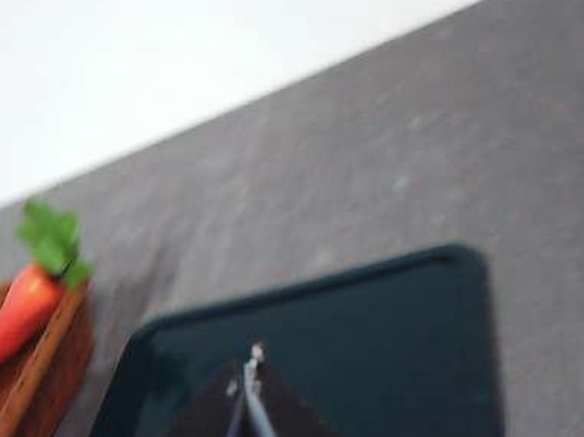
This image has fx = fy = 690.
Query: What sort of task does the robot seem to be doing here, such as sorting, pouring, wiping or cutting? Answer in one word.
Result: Sorting
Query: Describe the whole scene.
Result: A dark, round-cornered tray lies on a grey surface, with the tips of a gripper over it at the bottom of the view. At the left edge, an orange carrot with a green top rests in a brown container. The area past the grey surface is plain white, and the picture is somewhat blurry.
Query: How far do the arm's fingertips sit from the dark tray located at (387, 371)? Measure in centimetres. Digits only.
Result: 28.0
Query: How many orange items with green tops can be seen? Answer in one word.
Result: One
